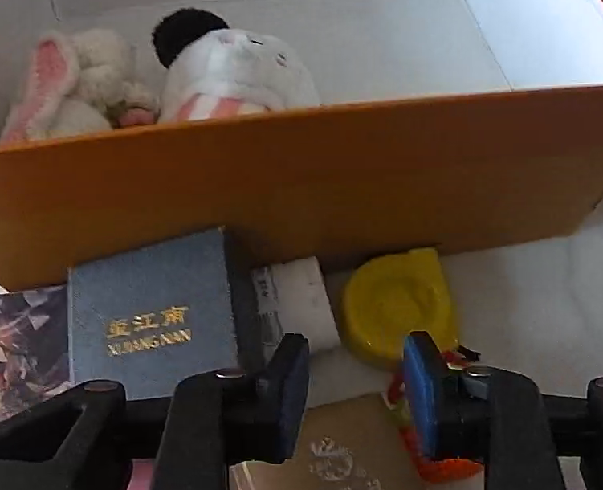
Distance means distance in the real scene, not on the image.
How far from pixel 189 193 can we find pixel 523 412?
6.01 inches

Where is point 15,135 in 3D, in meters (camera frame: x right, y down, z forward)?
(-0.111, -0.040, 0.210)

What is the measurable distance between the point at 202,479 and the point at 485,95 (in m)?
0.161

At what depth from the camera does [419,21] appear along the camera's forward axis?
37.6 centimetres

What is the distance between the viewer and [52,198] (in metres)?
0.202

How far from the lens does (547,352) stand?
0.268 m

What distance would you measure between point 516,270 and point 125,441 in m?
0.239

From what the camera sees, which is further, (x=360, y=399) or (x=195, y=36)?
(x=195, y=36)

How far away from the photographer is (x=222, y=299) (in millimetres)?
215

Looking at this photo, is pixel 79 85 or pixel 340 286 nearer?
pixel 79 85

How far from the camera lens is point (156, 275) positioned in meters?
0.226

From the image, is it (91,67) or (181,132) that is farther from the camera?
(91,67)

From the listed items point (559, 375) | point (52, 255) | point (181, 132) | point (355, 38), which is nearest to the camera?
point (181, 132)

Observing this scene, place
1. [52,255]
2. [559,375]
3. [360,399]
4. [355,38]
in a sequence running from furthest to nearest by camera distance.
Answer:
[355,38], [559,375], [52,255], [360,399]

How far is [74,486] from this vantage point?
71 millimetres

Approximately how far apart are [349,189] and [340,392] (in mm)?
93

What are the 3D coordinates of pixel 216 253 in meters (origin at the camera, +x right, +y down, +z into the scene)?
(-0.032, 0.003, 0.223)

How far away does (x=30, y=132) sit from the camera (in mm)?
210

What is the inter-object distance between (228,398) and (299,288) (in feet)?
0.478

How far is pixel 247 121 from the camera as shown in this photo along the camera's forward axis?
0.601ft

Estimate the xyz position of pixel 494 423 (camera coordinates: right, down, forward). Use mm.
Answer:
(28, 27, 84)

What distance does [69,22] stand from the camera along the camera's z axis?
0.366m

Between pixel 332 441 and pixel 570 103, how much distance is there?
14.8cm
